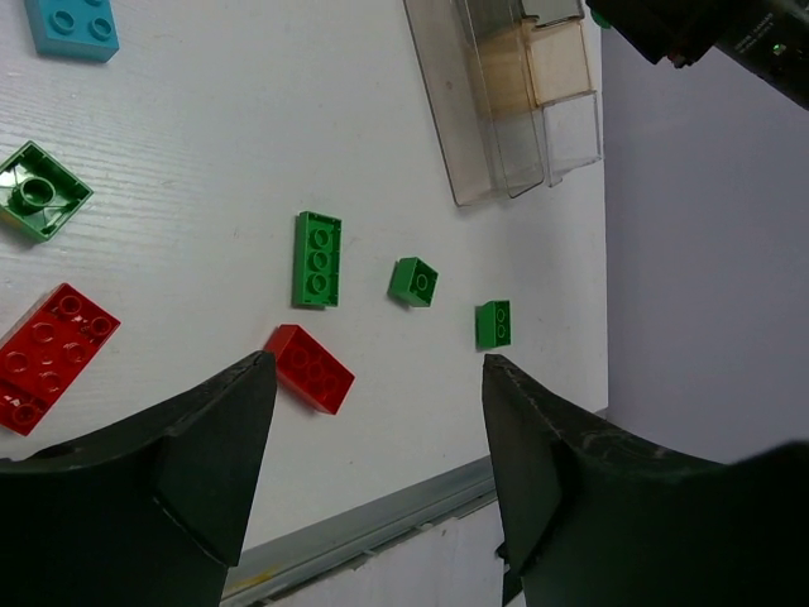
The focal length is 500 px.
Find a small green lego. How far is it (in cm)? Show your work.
Location: (413, 278)
Edges: (392, 276), (435, 287)
Apparent span = sqrt((435 - 392)^2 + (287 - 276)^2) = 44 px
True span: about 3.9 cm
Depth = focal length * true span / apparent span = 500 * 3.9 / 44 = 44.3 cm
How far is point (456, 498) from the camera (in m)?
0.486
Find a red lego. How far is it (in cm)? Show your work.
Location: (310, 372)
Edges: (272, 337), (342, 400)
Apparent span = sqrt((342 - 272)^2 + (400 - 337)^2) = 94 px
True span: about 6.6 cm
Depth = focal length * true span / apparent span = 500 * 6.6 / 94 = 35.1 cm
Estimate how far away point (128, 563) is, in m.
0.071
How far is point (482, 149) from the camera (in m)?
0.466
